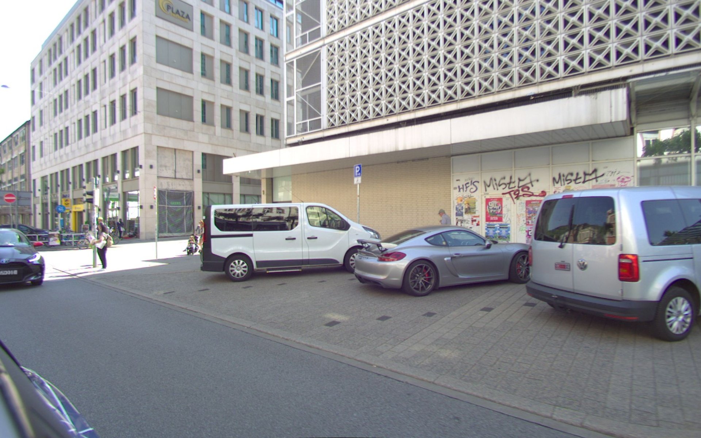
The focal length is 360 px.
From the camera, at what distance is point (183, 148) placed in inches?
1292

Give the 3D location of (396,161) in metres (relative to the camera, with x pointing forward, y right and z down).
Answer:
(15.40, 2.18, -2.31)

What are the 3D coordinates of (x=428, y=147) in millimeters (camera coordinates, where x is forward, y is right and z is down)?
(11815, 2716, -2212)

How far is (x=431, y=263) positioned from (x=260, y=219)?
453 cm

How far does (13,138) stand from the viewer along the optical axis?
207 ft

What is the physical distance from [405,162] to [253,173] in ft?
25.5

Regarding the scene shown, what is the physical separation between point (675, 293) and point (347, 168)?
13975mm

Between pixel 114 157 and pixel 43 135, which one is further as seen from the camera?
pixel 43 135

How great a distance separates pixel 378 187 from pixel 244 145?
25466 millimetres

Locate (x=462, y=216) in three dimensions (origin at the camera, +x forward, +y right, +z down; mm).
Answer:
(13744, 4417, -45)

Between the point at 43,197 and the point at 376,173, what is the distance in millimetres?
57394

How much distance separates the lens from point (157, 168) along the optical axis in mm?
31331

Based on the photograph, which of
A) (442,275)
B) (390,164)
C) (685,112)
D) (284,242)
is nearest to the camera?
(442,275)

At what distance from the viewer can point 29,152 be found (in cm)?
5600

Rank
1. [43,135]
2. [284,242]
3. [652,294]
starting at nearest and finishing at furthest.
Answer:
[652,294] < [284,242] < [43,135]

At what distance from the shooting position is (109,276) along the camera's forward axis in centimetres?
1118

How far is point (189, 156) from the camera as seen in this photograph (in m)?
33.6

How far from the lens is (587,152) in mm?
11275

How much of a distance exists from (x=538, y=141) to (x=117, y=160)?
3531 centimetres

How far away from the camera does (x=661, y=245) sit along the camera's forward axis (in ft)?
13.3

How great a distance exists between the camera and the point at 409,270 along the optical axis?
21.8ft

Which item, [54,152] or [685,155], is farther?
[54,152]
